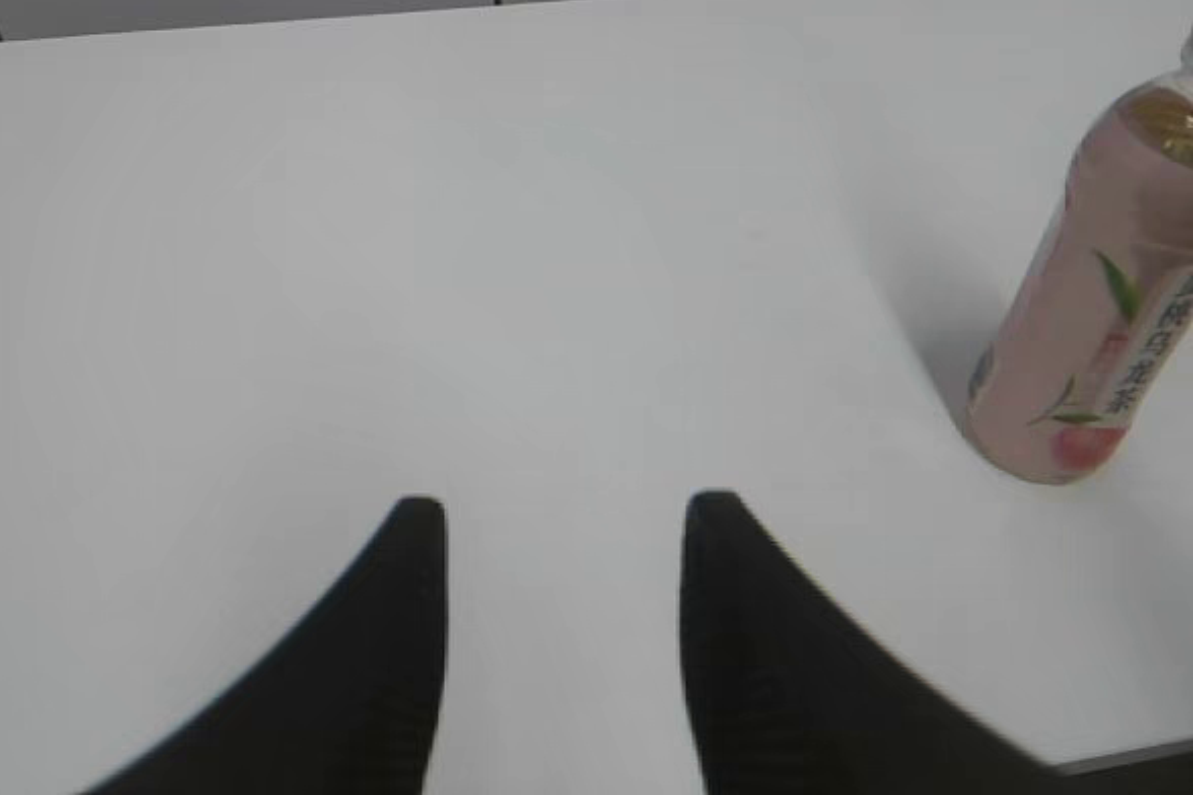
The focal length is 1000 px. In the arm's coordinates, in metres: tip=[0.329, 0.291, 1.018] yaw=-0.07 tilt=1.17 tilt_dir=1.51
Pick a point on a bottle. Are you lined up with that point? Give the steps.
Bottle: pixel (1094, 311)
Going straight down, the gripper lands: below the image
Gap right in the image: about 0.191 m
Gap up in the image: about 0.192 m
Image right, in the arm's axes = (cos(yaw), sin(yaw)) = (cos(-0.07), sin(-0.07)) = (0.998, -0.070)
Image up, in the arm's axes = (-sin(yaw), cos(yaw)) = (0.070, 0.998)
Move = gap right * image right + gap up * image up = 0.191 * (0.998, -0.070) + 0.192 * (0.070, 0.998) = (0.204, 0.178) m
New position = tip + move = (0.329, 0.291) + (0.204, 0.178) = (0.533, 0.469) m
Distance to move = sqrt(0.204^2 + 0.178^2) = 0.271 m
Lined up (within 0.02 m)? 0.271 >= 0.02, so no
